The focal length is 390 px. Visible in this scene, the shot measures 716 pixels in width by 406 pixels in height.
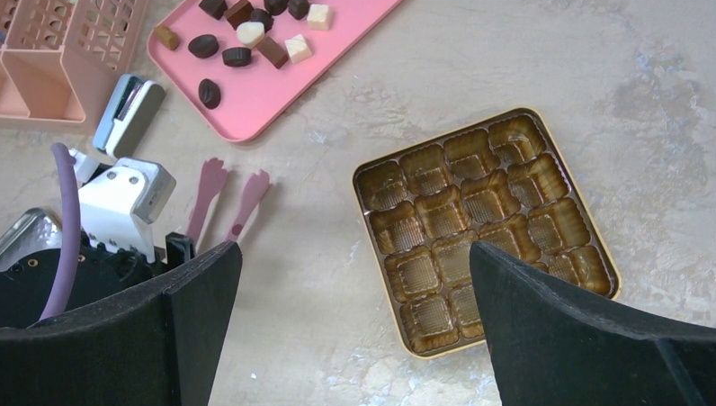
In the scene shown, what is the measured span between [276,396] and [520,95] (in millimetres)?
395

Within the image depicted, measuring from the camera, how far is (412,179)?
1.238ft

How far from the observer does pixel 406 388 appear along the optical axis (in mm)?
363

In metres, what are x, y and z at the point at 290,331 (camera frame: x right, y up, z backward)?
(-0.068, -0.131, -0.395)

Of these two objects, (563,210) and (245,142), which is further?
(245,142)

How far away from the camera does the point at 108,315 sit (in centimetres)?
7.8

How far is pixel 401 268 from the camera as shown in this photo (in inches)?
13.57

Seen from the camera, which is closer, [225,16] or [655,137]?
[655,137]

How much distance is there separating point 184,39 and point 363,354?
17.45 inches

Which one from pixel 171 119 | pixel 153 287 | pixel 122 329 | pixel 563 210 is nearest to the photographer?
pixel 122 329

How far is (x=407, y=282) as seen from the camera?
1.126 feet

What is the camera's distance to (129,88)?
0.48m

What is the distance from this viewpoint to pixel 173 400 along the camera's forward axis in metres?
0.10

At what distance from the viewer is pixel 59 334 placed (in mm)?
61

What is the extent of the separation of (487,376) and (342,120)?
299mm

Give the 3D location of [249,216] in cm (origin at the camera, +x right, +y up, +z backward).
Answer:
(-12.0, -1.5, -43.2)

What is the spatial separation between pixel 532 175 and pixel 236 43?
0.38m

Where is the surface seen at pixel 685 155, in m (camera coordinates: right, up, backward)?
(0.310, 0.045, -0.366)

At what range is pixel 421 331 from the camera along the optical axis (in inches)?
13.03

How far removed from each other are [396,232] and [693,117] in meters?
0.31

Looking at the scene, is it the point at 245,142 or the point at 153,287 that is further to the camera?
the point at 245,142

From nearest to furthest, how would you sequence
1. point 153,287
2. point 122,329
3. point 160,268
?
1. point 122,329
2. point 153,287
3. point 160,268

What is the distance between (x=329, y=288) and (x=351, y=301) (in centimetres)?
2.6
